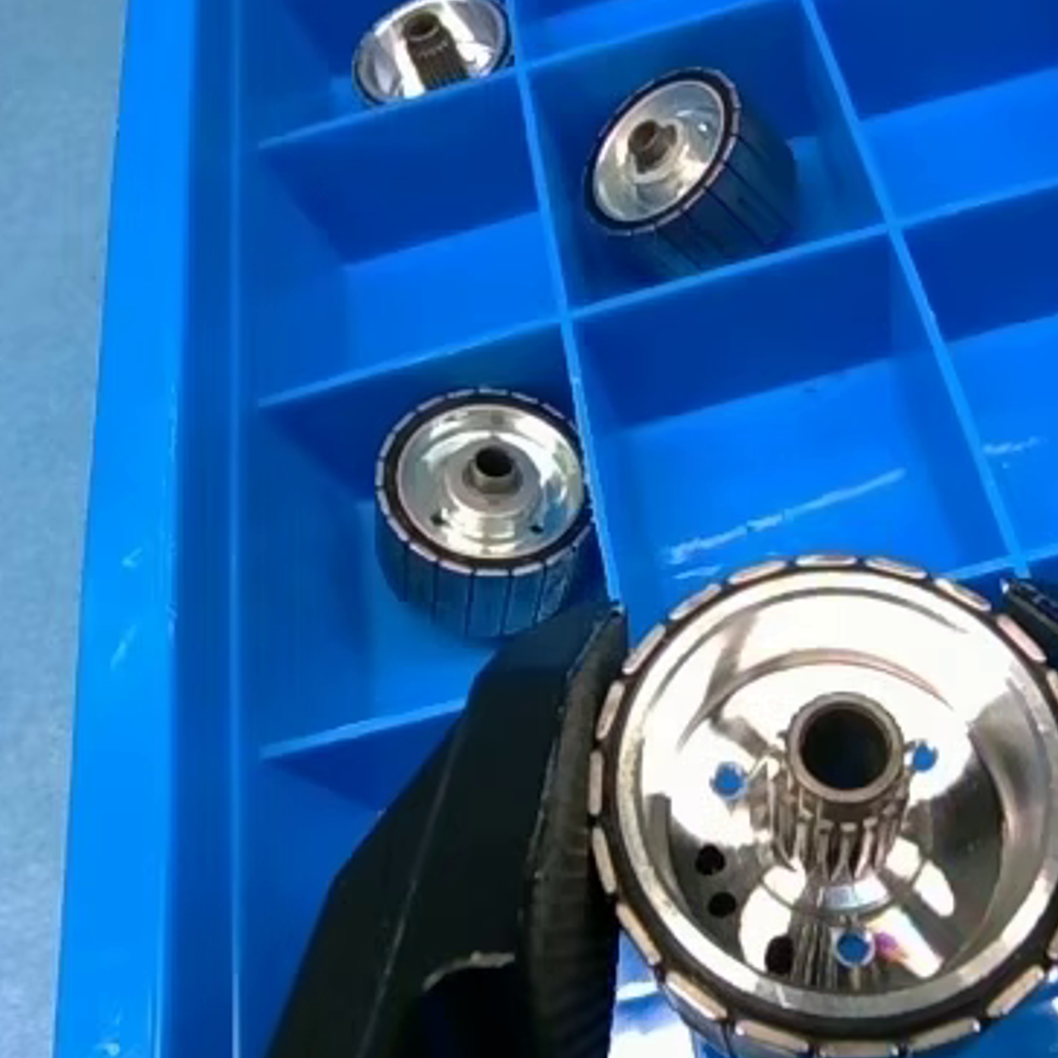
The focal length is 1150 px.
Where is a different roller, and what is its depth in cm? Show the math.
Location: (847, 841)
Endpoints: (704, 593), (988, 1026)
Size in the image = √((988 − 704)² + (1026 − 593)²) = 518 px
True size ≈ 3.7 cm
Distance = focal length × true size ÷ size in the image = 1150 × 3.7 ÷ 518 = 8.2 cm
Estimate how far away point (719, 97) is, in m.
0.19
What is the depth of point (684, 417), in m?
0.20
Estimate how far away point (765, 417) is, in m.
0.20
